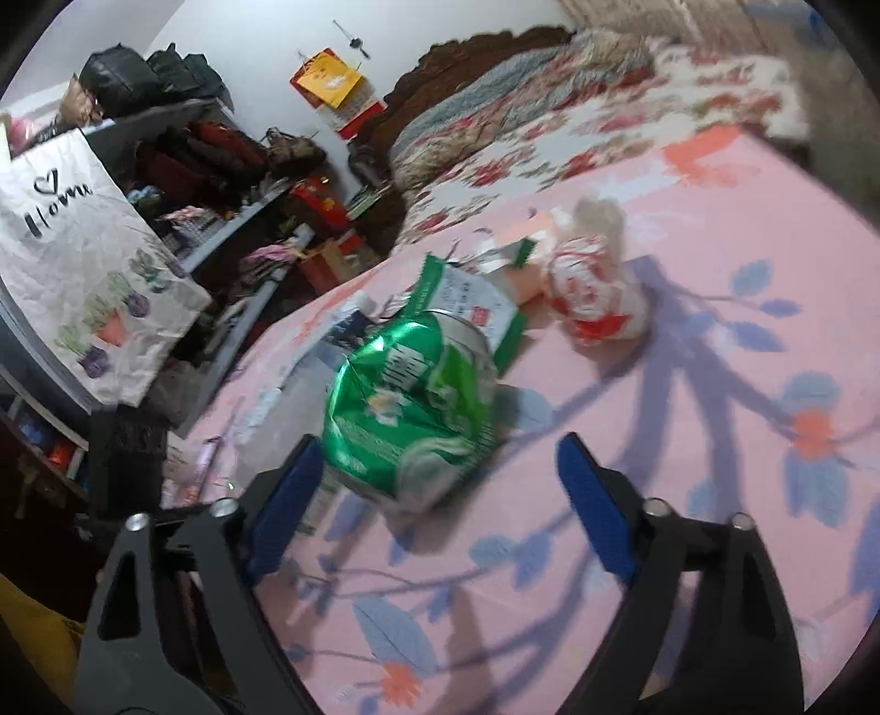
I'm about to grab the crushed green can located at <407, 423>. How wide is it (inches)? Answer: around 4.1 inches
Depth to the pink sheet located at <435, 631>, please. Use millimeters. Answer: around 129 millimeters
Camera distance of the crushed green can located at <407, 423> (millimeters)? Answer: around 157 millimeters
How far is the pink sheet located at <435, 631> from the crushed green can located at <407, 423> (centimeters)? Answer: around 11.2 centimeters
